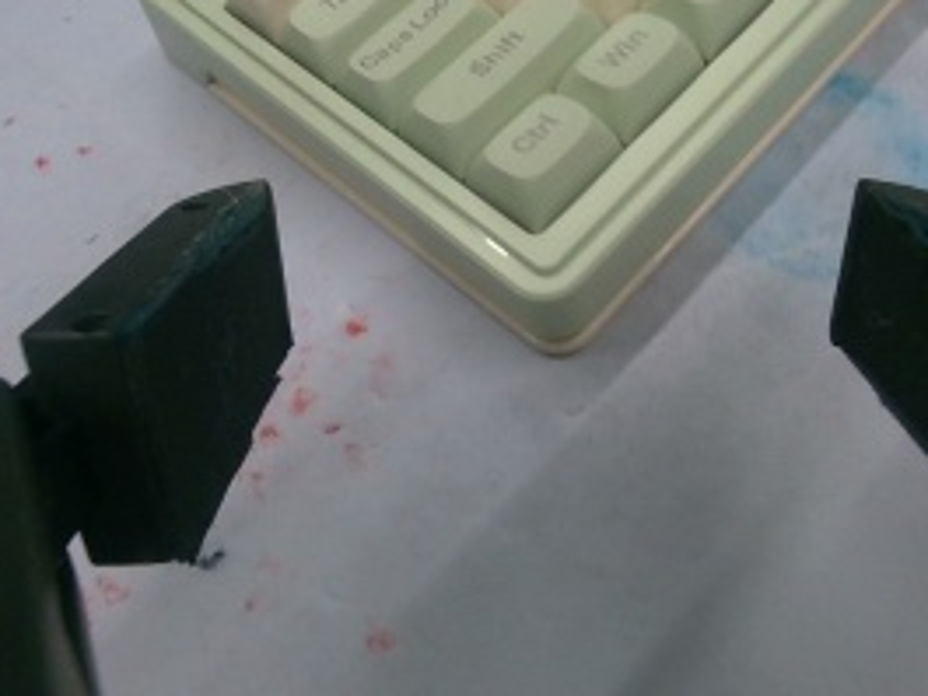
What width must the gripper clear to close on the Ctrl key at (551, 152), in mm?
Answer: roughly 22 mm
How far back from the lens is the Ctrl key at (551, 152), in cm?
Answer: roughly 12.7 cm
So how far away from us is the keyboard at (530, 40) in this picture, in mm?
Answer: roughly 140 mm
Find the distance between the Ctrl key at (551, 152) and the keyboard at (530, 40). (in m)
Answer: roughly 0.026 m
